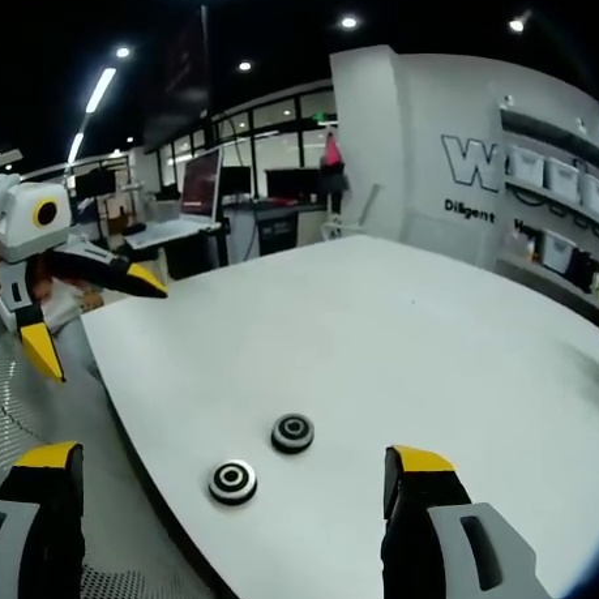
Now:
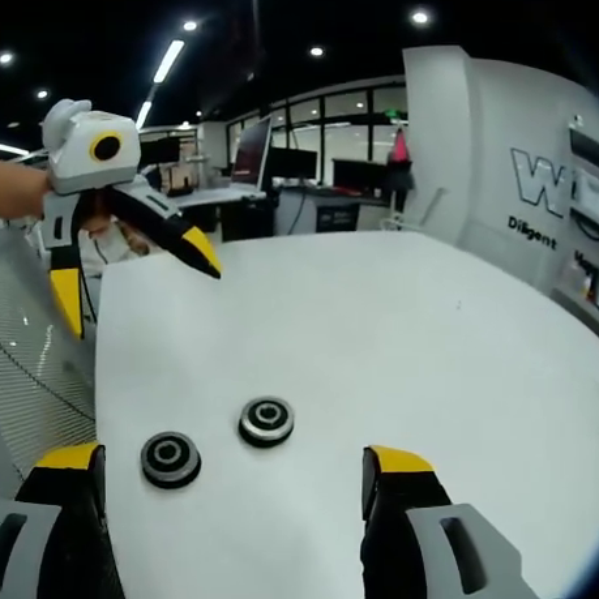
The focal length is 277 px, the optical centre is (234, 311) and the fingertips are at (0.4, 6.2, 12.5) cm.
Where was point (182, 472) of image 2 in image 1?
[245, 490]
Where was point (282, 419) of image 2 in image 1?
[305, 430]
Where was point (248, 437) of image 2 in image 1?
[282, 448]
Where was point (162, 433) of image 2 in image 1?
[222, 462]
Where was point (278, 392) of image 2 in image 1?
[290, 408]
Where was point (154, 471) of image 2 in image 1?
[222, 493]
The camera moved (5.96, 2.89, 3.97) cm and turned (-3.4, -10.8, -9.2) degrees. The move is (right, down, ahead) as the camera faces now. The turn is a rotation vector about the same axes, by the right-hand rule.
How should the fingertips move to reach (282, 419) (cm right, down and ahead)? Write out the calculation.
In image 1: (305, 430)
Lens distortion: large, but it mostly cancels out here
With the camera's turn undone = (305, 430) rotated by (3.4, 10.8, 9.2) degrees = (341, 432)
Parallax in x = 341 - 282 = 59 px
Pixels from centre = 341 - 234 = 107 px
Depth = (focal length * move right - pixels from centre * move ahead) / parallax = (277 * 5.96 - 107 * 3.97) / 59 = (1650.92 - 424.79) / 59 = 1226.13 / 59 = 20.8 cm
Right of the camera ≈ 3.8 cm
Down from the camera ≈ 8.7 cm
Offset = (right, down, depth) - fingertips = (3.8, 8.7, 20.8) - (0.4, 6.2, 12.5) = (3.4, 2.5, 8.3) cm
Between the fingers? no
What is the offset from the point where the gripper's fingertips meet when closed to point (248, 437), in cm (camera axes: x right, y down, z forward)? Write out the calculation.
In image 1: (282, 448)
Lens distortion: large, but it mostly cancels out here
With the camera's turn undone = (282, 448) rotated by (3.4, 10.8, 9.2) degrees = (314, 444)
Parallax in x = 314 - 248 = 66 px
Pixels from centre = 314 - 234 = 80 px
Depth = (focal length * move right - pixels from centre * move ahead) / parallax = (277 * 5.96 - 80 * 3.97) / 66 = (1650.92 - 317.6) / 66 = 1333.32 / 66 = 20.2 cm
Right of the camera ≈ 1.1 cm
Down from the camera ≈ 10.0 cm
Offset = (right, down, depth) - fingertips = (1.1, 10.0, 20.2) - (0.4, 6.2, 12.5) = (0.7, 3.8, 7.7) cm
Between the fingers? no
